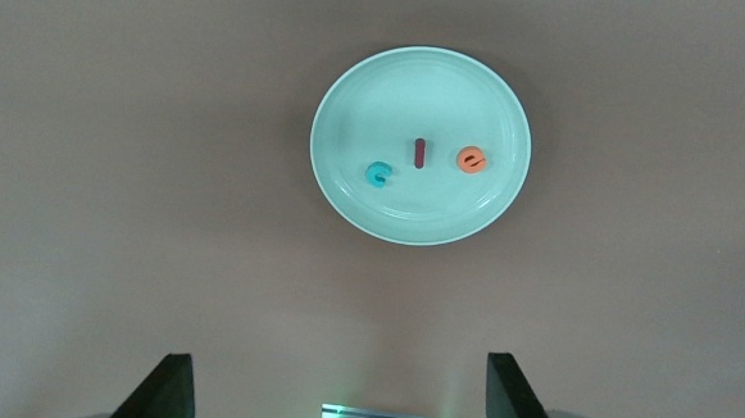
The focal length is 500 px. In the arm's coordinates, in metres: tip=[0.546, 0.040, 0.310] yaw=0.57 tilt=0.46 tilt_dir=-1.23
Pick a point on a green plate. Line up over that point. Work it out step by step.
Green plate: at (408, 94)
Going straight down, the gripper lands at: (397, 68)
Offset right in the picture ≈ 0.009 m
Offset up in the picture ≈ -0.025 m
Picture right, in the arm's axes = (cos(yaw), sin(yaw)) = (cos(0.57), sin(0.57)) = (0.842, 0.540)
Picture up, in the arm's axes = (-sin(yaw), cos(yaw)) = (-0.540, 0.842)
Move = offset right × picture right + offset up × picture up = 0.009 × (0.842, 0.540) + (-0.025) × (-0.540, 0.842) = (0.021, -0.016) m
New position = tip + move = (0.546, 0.040) + (0.021, -0.016) = (0.567, 0.024) m
Distance to move = √(0.021² + (-0.016)²) = 0.026 m
Already lined up (within 0.02 m)? 0.026 ≥ 0.02, so no
